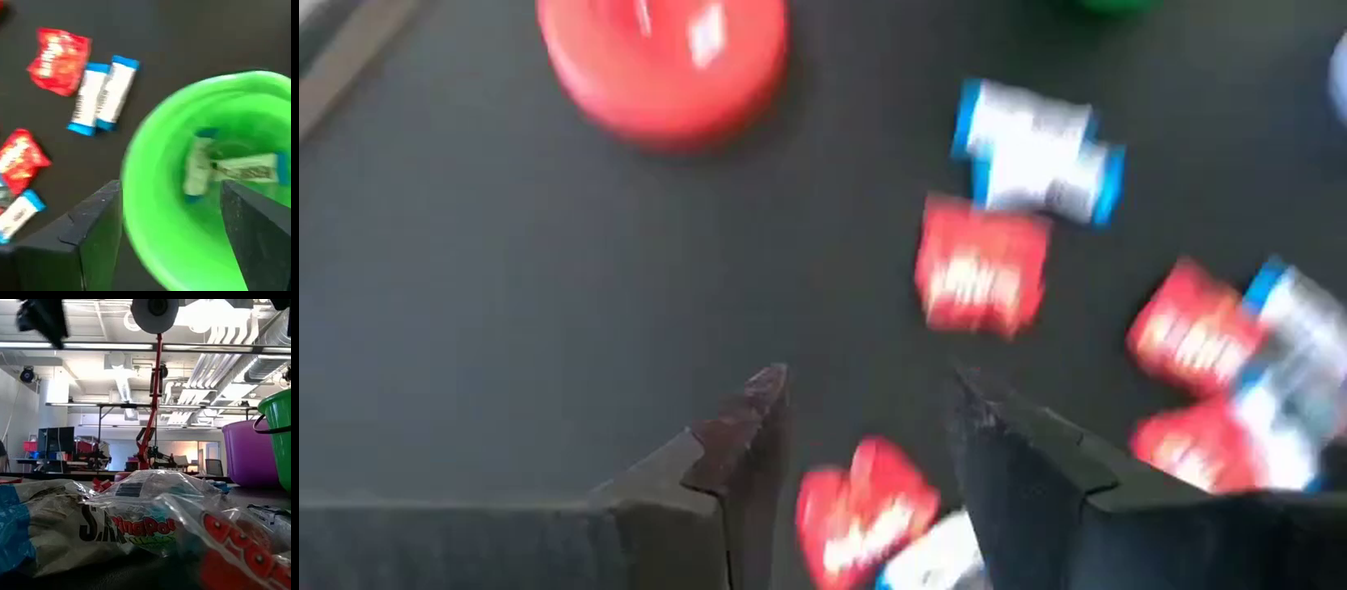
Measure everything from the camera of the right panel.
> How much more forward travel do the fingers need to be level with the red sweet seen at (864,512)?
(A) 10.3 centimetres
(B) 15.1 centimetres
(B)
